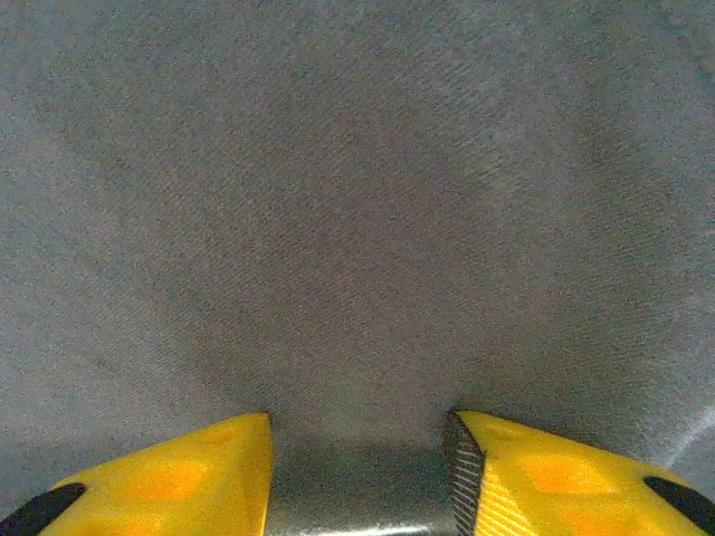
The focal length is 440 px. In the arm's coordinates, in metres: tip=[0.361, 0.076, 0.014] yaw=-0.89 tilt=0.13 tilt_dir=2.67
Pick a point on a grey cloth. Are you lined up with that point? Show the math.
Grey cloth: at (353, 220)
Where the gripper would land: (359, 434)
Offset right in the image ≈ -0.001 m
Offset up in the image ≈ 0.048 m
Image right, in the arm's axes = (cos(yaw), sin(yaw)) = (cos(-0.89), sin(-0.89)) = (0.629, -0.777)
Image up, in the arm's axes = (-sin(yaw), cos(yaw)) = (0.777, 0.629)
Move = offset right · image right + offset up · image up = -0.001 · (0.629, -0.777) + 0.048 · (0.777, 0.629) = (0.037, 0.031) m
Goal = tip + move = (0.361, 0.076) + (0.037, 0.031) = (0.398, 0.107) m
Distance to move = √(0.037² + 0.031²) = 0.048 m
Lined up (within 0.02 m)? 0.048 ≥ 0.02, so no
